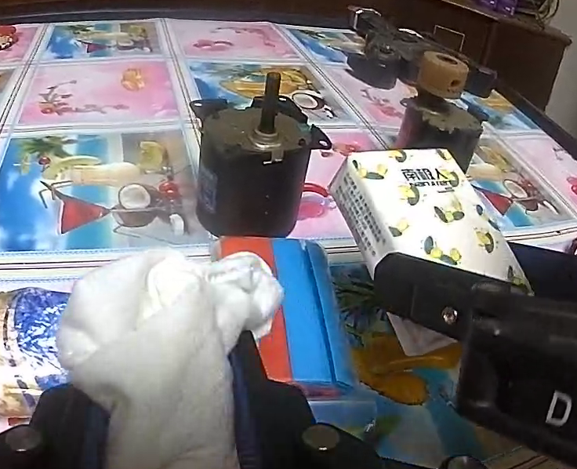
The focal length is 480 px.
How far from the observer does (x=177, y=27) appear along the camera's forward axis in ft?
1.800

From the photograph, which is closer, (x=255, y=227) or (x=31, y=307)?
(x=31, y=307)

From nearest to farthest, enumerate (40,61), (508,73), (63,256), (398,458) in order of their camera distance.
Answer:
(398,458) → (63,256) → (40,61) → (508,73)

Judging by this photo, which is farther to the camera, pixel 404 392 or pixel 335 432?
pixel 404 392

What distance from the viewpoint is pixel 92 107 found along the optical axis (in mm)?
358

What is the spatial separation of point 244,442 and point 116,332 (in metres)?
0.034

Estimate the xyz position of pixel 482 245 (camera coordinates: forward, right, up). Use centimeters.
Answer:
(16.6, 7.2, -0.4)

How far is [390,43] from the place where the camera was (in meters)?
0.533

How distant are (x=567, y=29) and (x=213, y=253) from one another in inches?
71.22

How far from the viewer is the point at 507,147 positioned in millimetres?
439

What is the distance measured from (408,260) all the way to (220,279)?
64mm

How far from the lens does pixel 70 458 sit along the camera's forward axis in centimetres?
7.0

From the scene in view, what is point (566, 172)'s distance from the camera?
42.7cm

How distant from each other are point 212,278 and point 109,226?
16.5 centimetres

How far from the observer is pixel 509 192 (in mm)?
376

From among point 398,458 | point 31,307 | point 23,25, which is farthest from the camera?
point 23,25

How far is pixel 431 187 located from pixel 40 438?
153 millimetres

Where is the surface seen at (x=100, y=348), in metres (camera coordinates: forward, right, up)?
(0.085, -0.035, -0.022)

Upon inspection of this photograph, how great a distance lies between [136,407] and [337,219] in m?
0.226

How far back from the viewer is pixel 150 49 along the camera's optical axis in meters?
0.478

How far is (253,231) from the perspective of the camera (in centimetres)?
25.8

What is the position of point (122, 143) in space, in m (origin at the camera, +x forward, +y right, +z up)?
(0.321, -0.116, 0.065)

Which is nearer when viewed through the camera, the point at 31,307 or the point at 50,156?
the point at 31,307
